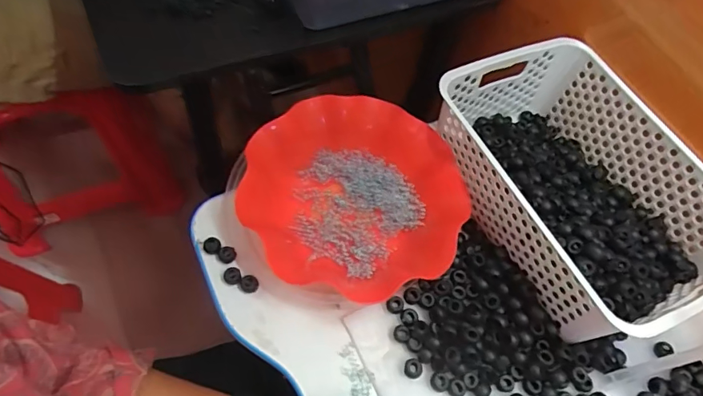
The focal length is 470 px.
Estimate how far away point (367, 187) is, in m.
0.465
